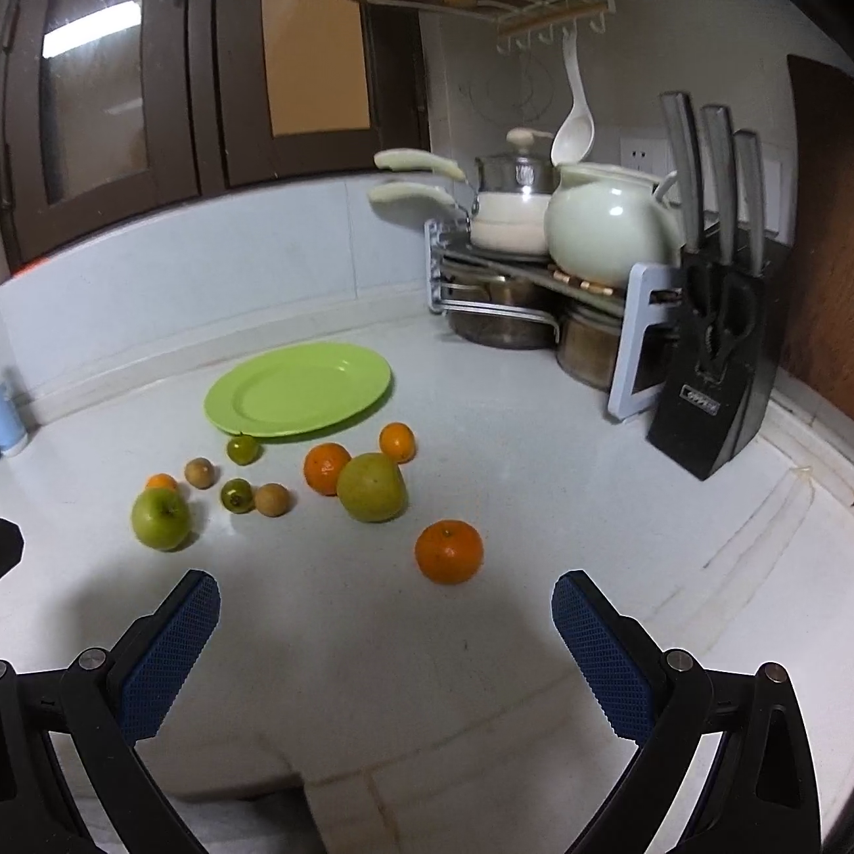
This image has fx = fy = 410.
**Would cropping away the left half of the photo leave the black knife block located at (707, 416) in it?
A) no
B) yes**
B

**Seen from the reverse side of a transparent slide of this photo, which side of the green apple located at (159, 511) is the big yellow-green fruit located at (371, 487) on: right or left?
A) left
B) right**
A

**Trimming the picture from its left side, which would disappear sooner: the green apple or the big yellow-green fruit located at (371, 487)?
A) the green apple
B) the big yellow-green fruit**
A

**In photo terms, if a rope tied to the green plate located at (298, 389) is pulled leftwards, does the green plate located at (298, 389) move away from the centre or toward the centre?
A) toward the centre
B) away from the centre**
B

